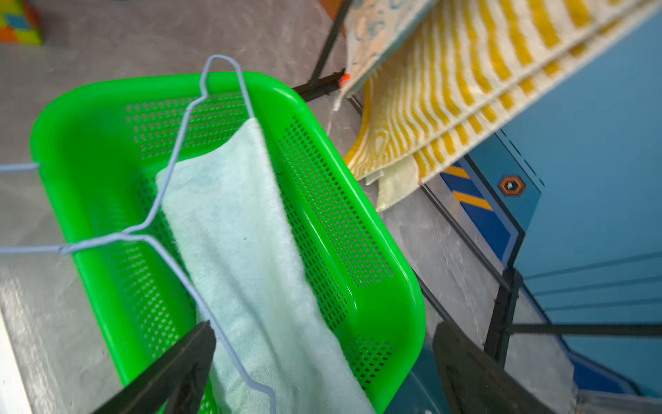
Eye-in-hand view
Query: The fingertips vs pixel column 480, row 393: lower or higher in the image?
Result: higher
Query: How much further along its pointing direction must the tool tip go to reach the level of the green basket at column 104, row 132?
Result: 16.9 centimeters
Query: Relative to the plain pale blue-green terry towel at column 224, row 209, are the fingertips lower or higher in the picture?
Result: lower
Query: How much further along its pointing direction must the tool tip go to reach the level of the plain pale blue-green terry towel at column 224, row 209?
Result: 17.7 centimeters
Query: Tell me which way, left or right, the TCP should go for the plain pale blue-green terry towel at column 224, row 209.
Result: left
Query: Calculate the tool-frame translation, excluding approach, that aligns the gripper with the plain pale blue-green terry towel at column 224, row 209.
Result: left by 12.0 centimeters / down by 4.1 centimeters
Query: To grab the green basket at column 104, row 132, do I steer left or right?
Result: left
